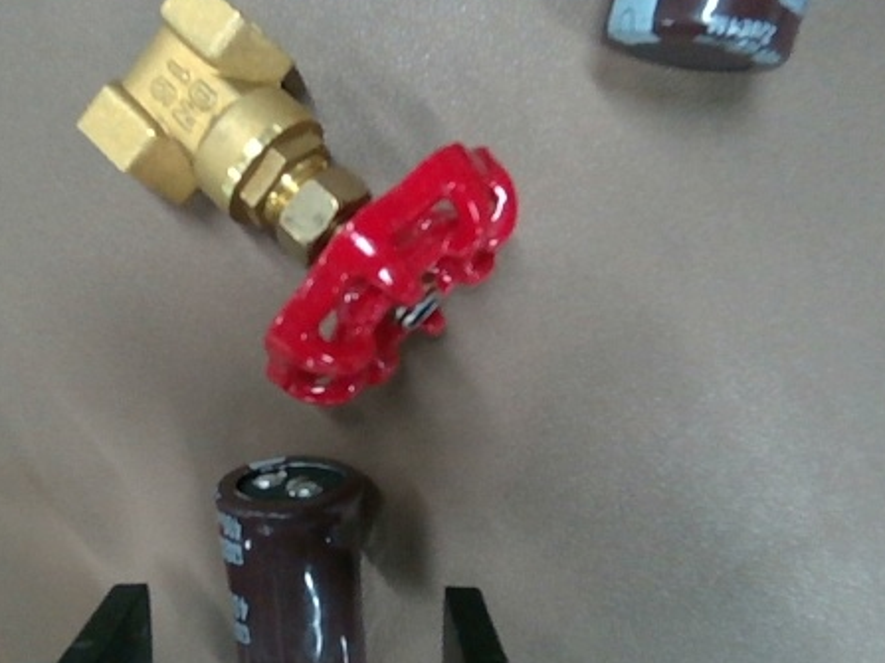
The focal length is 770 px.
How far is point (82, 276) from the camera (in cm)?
16.4
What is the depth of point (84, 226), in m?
0.162
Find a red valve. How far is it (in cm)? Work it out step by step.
Location: (430, 236)
Edge pixels: (284, 387), (502, 169)
Apparent span = √((502 - 284)² + (387 - 169)²) = 308 px
True span ≈ 5.0 cm
Depth = focal length · true span / apparent span = 770 · 5.0 / 308 = 12.5 cm
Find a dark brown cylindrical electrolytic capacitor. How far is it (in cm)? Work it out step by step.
Location: (290, 513)
Edge pixels: (234, 625), (361, 623)
Apparent span = √((361 - 234)² + (625 - 623)²) = 127 px
True span ≈ 2.5 cm
Depth = focal length · true span / apparent span = 770 · 2.5 / 127 = 15.2 cm
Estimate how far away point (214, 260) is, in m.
0.160
